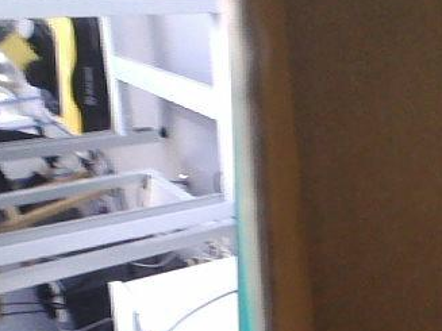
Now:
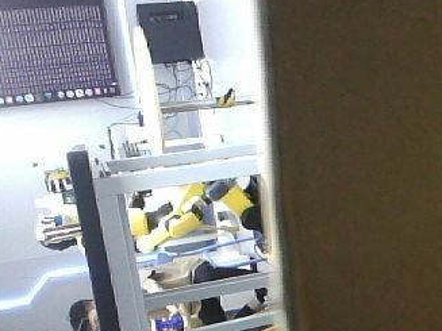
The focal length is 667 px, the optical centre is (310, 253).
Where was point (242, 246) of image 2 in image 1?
[25, 106]
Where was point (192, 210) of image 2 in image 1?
out of view
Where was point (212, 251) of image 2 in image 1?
out of view
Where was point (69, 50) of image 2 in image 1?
out of view
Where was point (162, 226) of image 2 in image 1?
out of view
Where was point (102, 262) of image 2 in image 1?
out of view
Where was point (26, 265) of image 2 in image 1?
out of view
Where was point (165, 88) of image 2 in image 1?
out of view
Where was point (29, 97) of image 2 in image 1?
out of view
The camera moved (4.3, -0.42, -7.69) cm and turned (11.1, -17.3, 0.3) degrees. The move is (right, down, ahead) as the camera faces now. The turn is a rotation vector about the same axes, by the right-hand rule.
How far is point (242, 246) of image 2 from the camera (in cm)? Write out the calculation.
In image 1: (25, 106)
Lens distortion: small
With the camera's turn undone = (25, 106) rotated by (-11.1, 17.3, -0.3) degrees = (246, 245)
Parallax in x = 246 − 242 = 4 px, too small to triangulate
Depth by eye ≈ 401.7 cm
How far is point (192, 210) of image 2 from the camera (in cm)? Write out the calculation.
In image 1: out of view, so can't triangulate
Depth by eye ≈ 380.5 cm
